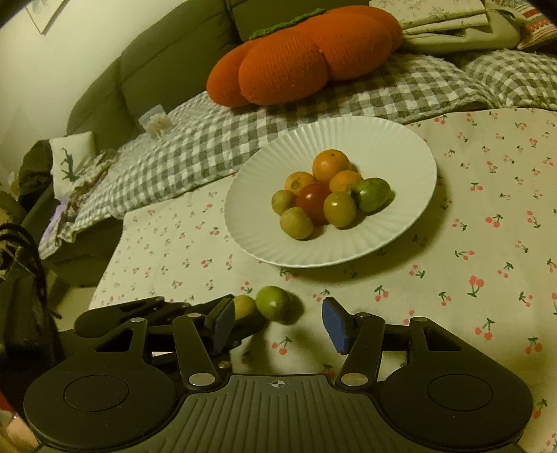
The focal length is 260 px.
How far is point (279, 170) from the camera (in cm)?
29.5
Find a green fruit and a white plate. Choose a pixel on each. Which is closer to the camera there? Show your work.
Green fruit: at (273, 304), depth ≈ 19.4 cm
White plate: at (400, 146), depth ≈ 22.9 cm
Comparison: 19.4 < 22.9
Closer: green fruit
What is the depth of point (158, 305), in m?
0.203
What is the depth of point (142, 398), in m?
0.045
